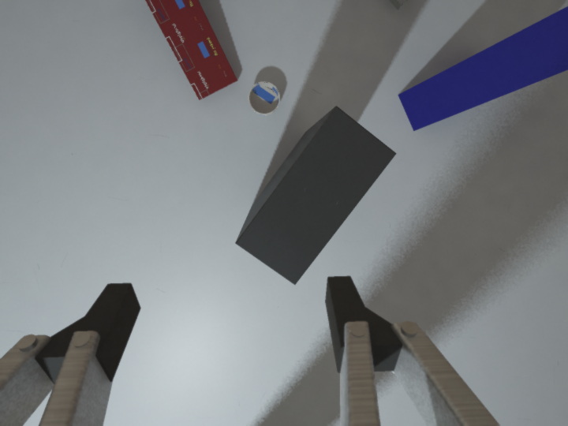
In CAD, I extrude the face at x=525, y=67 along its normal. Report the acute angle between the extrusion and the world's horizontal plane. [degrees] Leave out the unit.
37

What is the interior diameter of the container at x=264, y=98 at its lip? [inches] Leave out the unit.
1.4

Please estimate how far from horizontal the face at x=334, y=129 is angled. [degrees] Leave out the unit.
0

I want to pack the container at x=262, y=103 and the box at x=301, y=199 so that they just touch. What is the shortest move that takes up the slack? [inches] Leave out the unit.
1.7

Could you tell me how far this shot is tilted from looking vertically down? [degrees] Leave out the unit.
9

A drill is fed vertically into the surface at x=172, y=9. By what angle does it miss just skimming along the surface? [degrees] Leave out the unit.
79

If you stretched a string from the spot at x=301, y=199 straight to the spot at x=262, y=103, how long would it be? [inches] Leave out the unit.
8.9

